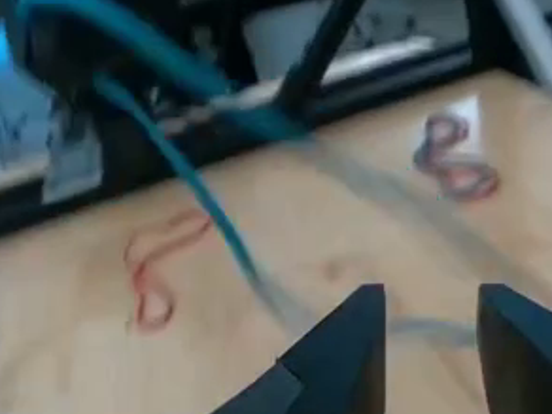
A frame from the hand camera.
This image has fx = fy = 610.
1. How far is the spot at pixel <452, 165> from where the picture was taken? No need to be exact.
It's roughly 46 cm from the lens.
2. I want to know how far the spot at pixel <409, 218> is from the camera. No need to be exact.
41 cm or so.
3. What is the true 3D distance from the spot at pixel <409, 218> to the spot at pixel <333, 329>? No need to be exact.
That's roughly 34 cm.
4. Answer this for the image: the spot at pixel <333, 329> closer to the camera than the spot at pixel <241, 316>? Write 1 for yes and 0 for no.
1
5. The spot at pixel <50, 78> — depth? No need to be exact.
Around 13 cm.
